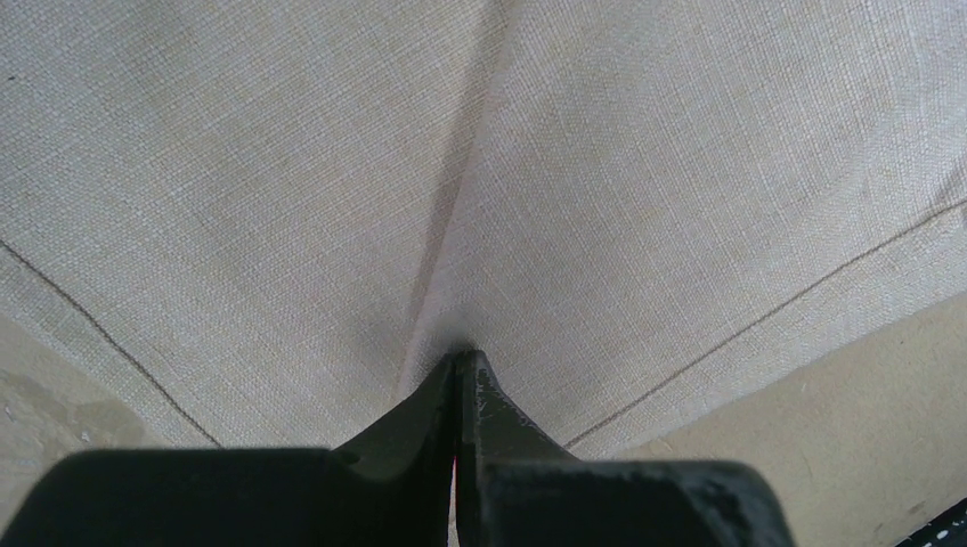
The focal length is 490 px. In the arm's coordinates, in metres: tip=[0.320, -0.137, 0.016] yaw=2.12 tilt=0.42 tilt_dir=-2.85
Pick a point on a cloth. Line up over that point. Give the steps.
Cloth: at (630, 190)
Spot straight below the gripper: (464, 351)
Error right in the image: about 0.047 m
Error up in the image: about 0.050 m
Image right, in the arm's axes = (cos(yaw), sin(yaw)) = (cos(2.12), sin(2.12)) = (-0.522, 0.853)
Image up, in the arm's axes = (-sin(yaw), cos(yaw)) = (-0.853, -0.522)
Move = error right * image right + error up * image up = 0.047 * (-0.522, 0.853) + 0.050 * (-0.853, -0.522) = (-0.067, 0.014) m
New position = tip + move = (0.320, -0.137) + (-0.067, 0.014) = (0.253, -0.123) m
Distance to move = sqrt((-0.067)^2 + 0.014^2) = 0.068 m
Lined up already (within 0.02 m)? 0.068 >= 0.02, so no
